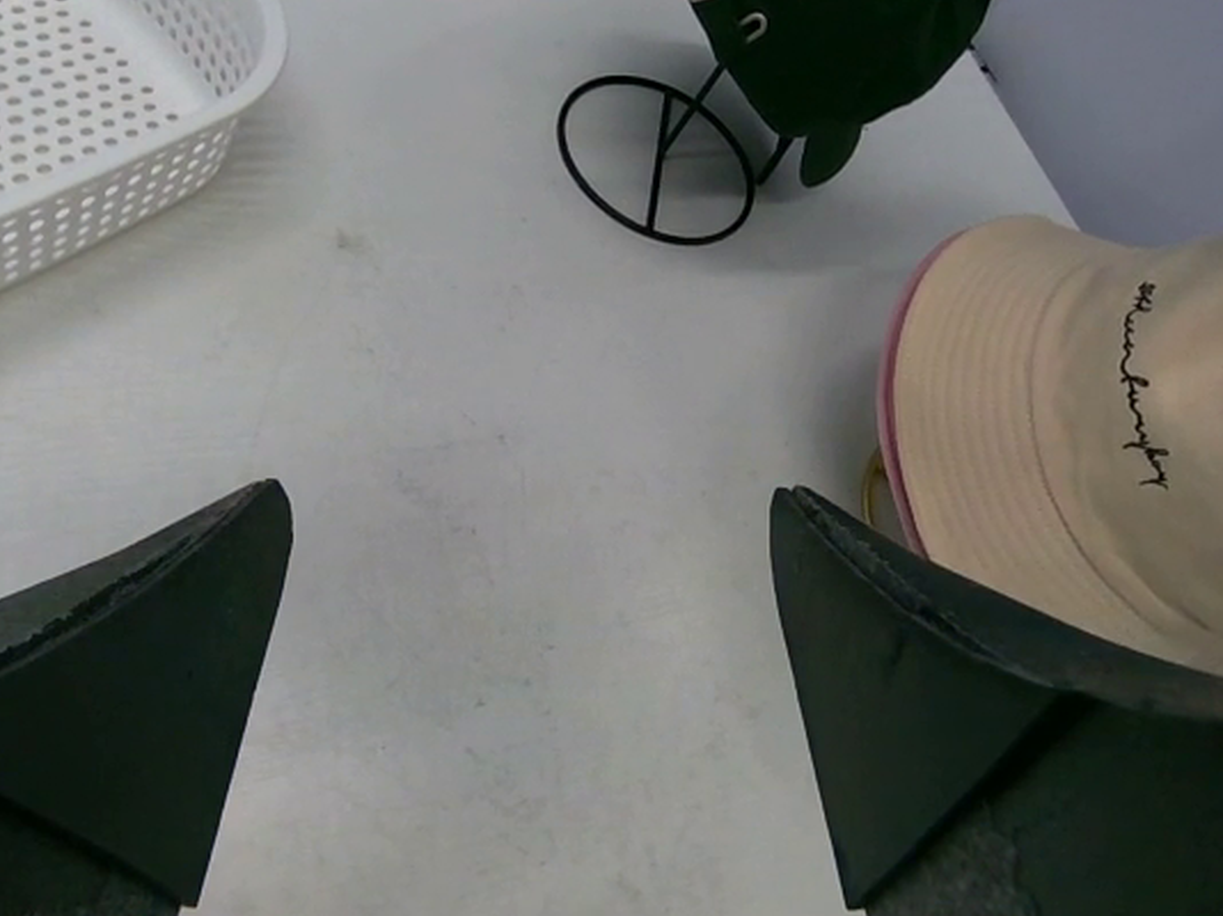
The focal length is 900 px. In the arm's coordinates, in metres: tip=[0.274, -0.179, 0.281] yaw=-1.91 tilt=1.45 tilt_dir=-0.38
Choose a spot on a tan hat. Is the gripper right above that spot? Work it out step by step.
Tan hat: at (1095, 399)
Spot straight below the gripper: (316, 764)
Gap right in the image: about 0.284 m
Gap up in the image: about 0.143 m
Image right, in the arm's axes = (cos(yaw), sin(yaw)) = (cos(-1.91), sin(-1.91)) = (-0.333, -0.943)
Image up, in the arm's axes = (-sin(yaw), cos(yaw)) = (0.943, -0.333)
Move = gap right * image right + gap up * image up = 0.284 * (-0.333, -0.943) + 0.143 * (0.943, -0.333) = (0.040, -0.315) m
New position = tip + move = (0.274, -0.179) + (0.040, -0.315) = (0.314, -0.494) m
Distance to move = sqrt(0.040^2 + (-0.315)^2) = 0.318 m
Lined up (within 0.02 m)? 0.318 >= 0.02, so no
